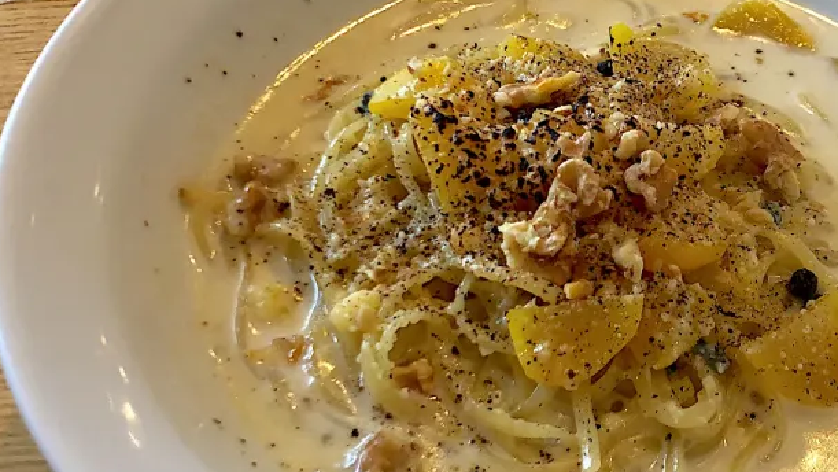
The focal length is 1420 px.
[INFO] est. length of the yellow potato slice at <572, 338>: 0.026 m
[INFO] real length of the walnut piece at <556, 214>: 0.026 m
